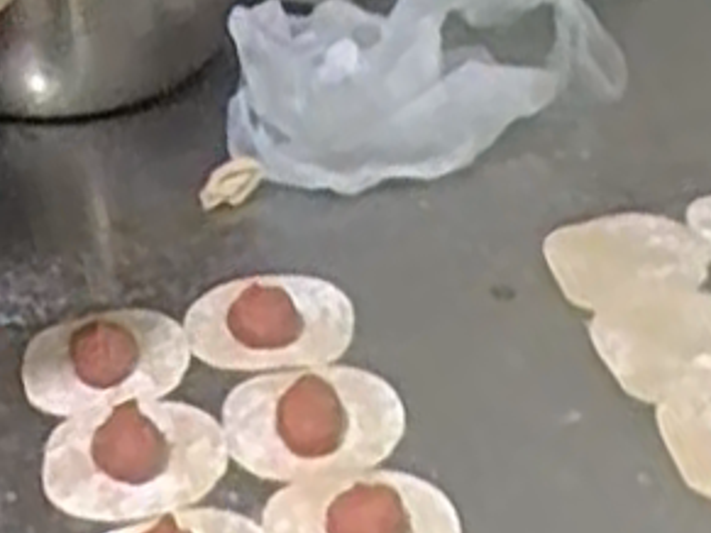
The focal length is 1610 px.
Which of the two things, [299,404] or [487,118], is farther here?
[487,118]

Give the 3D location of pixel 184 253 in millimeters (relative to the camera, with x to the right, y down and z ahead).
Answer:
(-94, -7, 885)

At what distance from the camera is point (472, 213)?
2.934ft

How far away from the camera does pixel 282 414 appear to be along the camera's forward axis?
74.9cm

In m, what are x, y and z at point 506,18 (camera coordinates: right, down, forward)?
(0.094, -0.156, 1.033)

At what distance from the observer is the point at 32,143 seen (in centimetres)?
98.5

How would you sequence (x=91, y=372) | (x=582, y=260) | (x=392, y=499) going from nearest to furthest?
(x=392, y=499) < (x=91, y=372) < (x=582, y=260)

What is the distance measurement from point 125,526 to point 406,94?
312 mm

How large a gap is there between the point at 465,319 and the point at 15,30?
0.30 metres

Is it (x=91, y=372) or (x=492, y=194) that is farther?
(x=492, y=194)

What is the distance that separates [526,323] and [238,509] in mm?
189

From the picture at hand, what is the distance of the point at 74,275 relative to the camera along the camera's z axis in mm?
861

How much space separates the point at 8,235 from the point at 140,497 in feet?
1.22

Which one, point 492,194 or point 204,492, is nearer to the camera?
point 204,492

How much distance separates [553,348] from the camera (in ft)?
2.64

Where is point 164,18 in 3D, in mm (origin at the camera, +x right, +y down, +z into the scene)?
(-114, -149, 958)

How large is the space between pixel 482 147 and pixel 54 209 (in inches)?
11.53

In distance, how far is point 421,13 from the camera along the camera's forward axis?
2.927 feet

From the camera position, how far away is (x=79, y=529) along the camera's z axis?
2.290 ft

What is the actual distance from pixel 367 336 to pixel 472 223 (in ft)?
0.38

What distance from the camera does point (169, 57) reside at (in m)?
0.99

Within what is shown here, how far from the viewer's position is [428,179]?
91.2 cm

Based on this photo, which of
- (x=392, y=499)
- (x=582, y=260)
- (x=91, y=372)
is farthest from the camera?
(x=582, y=260)
